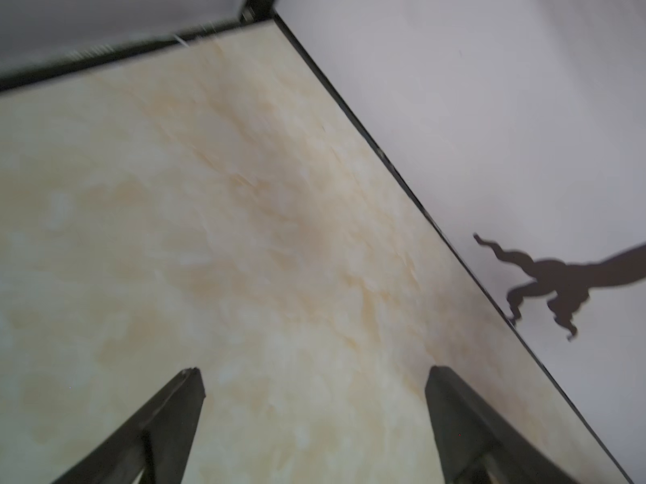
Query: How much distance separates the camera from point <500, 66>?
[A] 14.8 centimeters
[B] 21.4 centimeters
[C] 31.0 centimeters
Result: [C] 31.0 centimeters
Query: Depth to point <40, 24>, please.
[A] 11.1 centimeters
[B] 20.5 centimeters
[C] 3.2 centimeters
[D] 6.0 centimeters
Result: [B] 20.5 centimeters
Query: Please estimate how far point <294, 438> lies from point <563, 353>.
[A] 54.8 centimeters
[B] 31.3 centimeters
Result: [A] 54.8 centimeters
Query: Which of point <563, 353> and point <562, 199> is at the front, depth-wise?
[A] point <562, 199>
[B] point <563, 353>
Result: [A] point <562, 199>
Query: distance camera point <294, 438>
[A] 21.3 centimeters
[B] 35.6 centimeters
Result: [A] 21.3 centimeters
